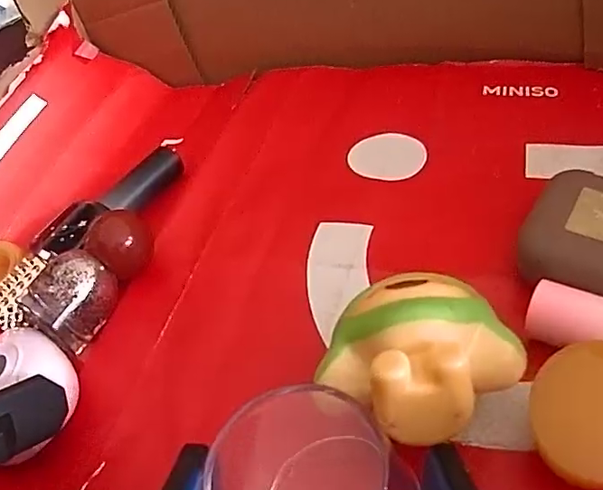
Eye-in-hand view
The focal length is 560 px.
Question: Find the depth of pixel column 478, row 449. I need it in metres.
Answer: 0.127

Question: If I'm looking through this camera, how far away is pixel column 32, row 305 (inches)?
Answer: 7.1

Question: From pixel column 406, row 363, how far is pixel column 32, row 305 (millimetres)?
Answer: 136

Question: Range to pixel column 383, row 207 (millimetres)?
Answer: 201

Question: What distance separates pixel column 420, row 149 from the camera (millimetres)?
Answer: 222

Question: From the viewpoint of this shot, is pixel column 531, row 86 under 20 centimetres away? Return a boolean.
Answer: False

